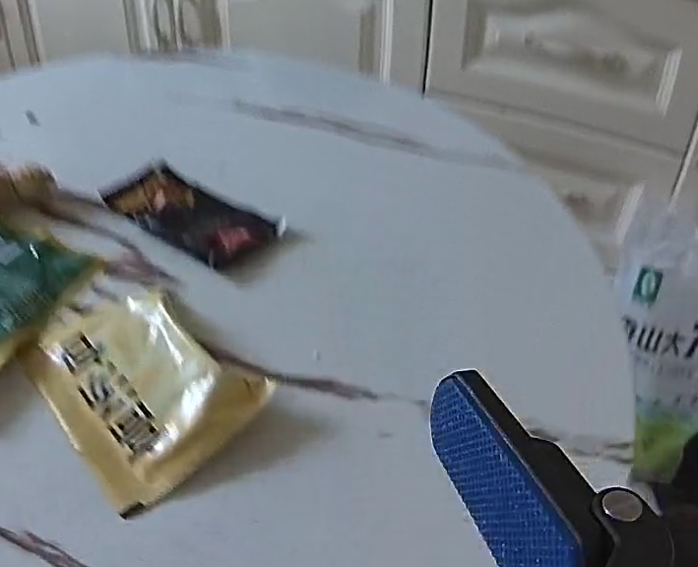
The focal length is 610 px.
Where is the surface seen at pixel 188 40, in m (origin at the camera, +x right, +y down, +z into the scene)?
(-0.236, -0.373, 0.858)

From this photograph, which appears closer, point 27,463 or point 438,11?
point 27,463

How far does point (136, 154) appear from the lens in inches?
14.19

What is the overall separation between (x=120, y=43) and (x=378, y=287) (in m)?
0.82

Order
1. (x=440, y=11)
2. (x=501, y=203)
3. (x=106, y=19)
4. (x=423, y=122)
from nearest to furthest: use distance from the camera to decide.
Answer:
(x=501, y=203)
(x=423, y=122)
(x=440, y=11)
(x=106, y=19)

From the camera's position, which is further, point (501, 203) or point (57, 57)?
point (57, 57)

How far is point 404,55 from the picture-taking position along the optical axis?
0.78 meters

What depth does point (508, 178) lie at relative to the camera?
0.37m

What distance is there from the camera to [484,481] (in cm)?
10.0

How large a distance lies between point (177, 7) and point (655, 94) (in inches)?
27.65

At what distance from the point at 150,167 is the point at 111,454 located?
0.625 ft

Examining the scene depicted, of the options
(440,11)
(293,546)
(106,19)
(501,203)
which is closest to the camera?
(293,546)

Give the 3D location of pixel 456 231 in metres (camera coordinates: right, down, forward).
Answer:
(0.059, -0.026, 0.328)

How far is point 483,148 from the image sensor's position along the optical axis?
396mm

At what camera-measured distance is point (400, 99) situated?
1.424 ft

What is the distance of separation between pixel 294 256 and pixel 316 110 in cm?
15.4

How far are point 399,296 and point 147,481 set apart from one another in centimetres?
14.3

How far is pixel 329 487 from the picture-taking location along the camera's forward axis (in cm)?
21.6

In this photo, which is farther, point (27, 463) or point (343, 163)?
point (343, 163)

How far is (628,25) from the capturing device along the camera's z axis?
66.3 centimetres

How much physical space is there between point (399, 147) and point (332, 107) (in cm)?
6.5

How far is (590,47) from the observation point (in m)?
0.70

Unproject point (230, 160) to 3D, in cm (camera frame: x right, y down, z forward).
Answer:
(-7.1, -7.5, 36.1)
